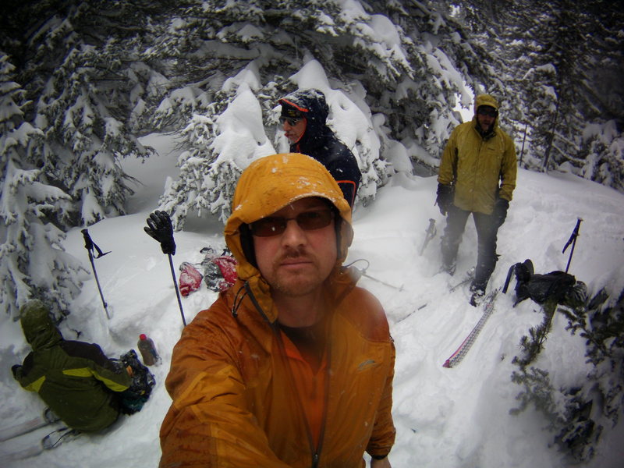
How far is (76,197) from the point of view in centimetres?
1005

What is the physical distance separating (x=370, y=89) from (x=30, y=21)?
394 inches

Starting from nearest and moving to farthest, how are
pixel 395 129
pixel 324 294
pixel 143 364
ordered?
pixel 324 294 → pixel 143 364 → pixel 395 129

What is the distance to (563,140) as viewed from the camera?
12094mm

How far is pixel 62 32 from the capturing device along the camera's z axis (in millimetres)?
8094

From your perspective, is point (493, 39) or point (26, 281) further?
point (493, 39)

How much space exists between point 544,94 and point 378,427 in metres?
13.3

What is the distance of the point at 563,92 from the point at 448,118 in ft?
20.6

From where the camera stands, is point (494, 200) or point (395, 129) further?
point (395, 129)

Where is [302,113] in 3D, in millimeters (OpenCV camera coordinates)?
(-111, -1374, 3363)

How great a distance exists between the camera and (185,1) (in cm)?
730

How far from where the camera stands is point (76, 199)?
33.3 ft

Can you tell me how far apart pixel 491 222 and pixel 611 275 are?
2190 mm

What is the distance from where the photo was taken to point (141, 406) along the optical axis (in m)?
4.24

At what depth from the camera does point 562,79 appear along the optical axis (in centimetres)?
1069

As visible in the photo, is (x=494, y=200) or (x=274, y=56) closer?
(x=494, y=200)

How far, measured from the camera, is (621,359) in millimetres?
2115

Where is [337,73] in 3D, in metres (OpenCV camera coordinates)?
(0.67, -4.25, 7.82)

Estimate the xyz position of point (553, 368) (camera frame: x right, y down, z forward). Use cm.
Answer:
(215, 120, 263)

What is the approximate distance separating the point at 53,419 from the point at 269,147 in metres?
5.69

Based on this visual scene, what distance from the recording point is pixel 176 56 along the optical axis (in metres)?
6.99

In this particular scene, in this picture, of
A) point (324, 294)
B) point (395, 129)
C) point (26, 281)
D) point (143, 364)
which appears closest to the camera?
point (324, 294)

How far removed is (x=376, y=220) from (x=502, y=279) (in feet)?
9.07
